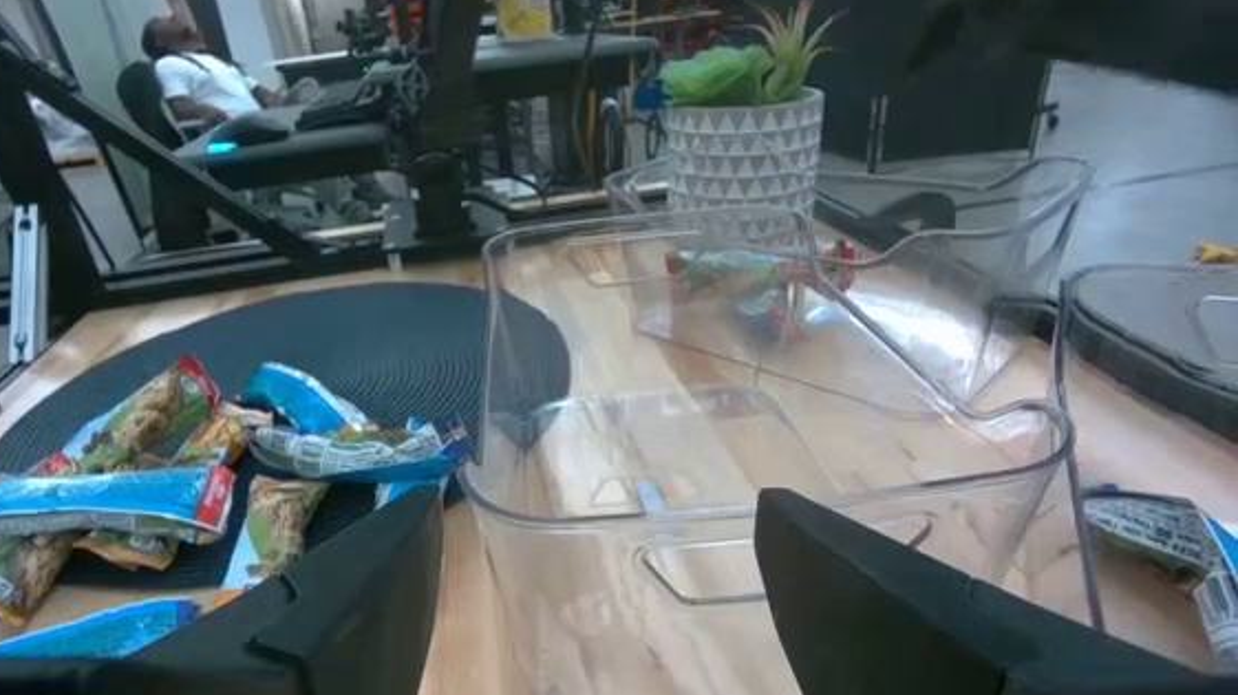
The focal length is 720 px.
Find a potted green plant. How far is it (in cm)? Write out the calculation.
Position in the image: (744, 102)
Edge pixels: (671, 98), (821, 104)
Size in the image = sqrt((821 - 671)^2 + (104 - 98)^2) = 150 px
Real size: about 12.5 cm
Distance from the camera = focal length * real size / size in the image = 720 * 12.5 / 150 = 60.0 cm
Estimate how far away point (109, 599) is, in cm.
33.0
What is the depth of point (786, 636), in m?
0.095
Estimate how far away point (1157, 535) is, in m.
0.274
